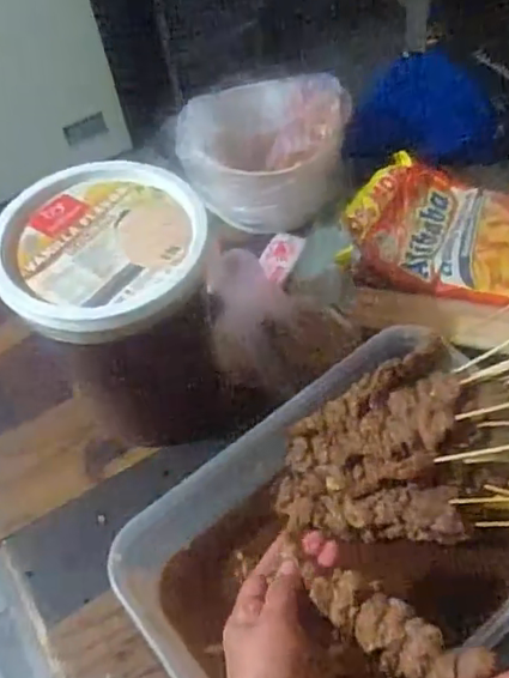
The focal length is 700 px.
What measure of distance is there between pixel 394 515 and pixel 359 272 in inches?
11.96

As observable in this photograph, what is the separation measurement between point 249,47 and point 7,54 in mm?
629

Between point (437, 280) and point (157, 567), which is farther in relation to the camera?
point (437, 280)

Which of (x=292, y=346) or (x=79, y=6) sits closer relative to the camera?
(x=292, y=346)

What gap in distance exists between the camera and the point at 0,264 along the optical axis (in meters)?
0.542

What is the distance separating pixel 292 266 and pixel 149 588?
406 mm

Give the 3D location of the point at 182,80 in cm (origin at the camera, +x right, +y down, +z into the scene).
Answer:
(-20.1, -72.2, 196.1)

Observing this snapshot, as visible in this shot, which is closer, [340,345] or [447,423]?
[447,423]

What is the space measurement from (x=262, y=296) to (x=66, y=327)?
25.3cm

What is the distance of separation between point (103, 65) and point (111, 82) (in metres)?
0.050

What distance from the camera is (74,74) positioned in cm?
189.1

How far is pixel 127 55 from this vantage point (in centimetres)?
189.6

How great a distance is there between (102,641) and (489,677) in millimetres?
333

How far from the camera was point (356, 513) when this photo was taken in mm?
597

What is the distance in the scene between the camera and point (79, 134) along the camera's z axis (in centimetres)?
199.5

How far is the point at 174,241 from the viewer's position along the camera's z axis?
55.3 cm

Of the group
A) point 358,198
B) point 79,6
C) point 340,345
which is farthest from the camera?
point 79,6

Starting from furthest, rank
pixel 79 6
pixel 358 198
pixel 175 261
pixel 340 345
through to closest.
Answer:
pixel 79 6 → pixel 358 198 → pixel 340 345 → pixel 175 261

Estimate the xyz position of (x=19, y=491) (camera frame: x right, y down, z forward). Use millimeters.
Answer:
(-231, 151, 689)

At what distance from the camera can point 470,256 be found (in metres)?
0.753

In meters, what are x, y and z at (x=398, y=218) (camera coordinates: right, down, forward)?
(0.172, -0.144, 0.832)

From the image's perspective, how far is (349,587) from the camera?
1.473ft

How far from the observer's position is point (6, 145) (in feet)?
6.327
